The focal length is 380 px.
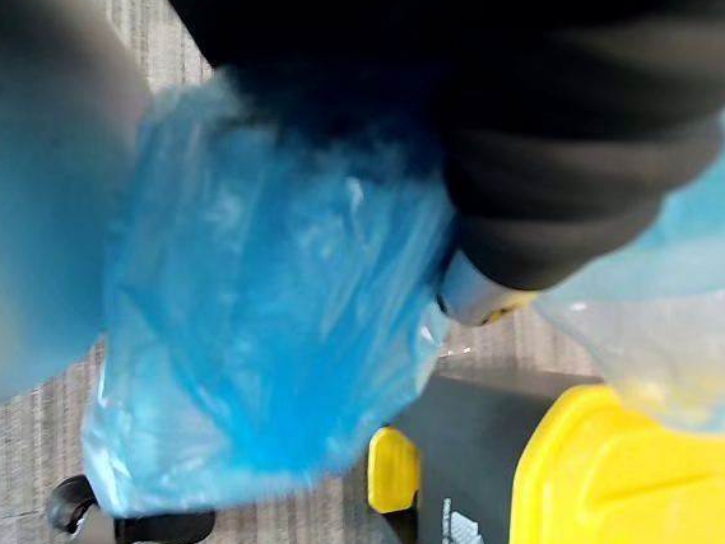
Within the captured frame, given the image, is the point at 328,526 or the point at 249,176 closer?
the point at 249,176

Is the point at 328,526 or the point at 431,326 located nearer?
the point at 431,326

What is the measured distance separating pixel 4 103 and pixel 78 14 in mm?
31

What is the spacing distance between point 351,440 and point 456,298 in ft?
0.181

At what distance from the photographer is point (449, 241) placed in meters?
0.092

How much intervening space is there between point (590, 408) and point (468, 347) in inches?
15.82

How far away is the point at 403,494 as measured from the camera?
56.1 centimetres

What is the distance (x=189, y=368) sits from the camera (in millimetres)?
110

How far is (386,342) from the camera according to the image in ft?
0.341

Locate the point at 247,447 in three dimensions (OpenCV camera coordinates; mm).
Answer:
(-34, 53, 117)

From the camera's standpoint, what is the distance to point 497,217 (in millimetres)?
63

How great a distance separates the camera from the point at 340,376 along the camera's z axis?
107 millimetres

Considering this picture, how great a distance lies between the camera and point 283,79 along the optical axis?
0.085 m

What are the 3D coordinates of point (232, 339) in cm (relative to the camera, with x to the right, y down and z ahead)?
(-3.4, 1.8, 10.5)

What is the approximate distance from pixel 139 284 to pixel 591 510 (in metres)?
0.277

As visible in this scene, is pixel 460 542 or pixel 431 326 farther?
pixel 460 542

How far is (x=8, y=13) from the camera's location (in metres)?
0.086
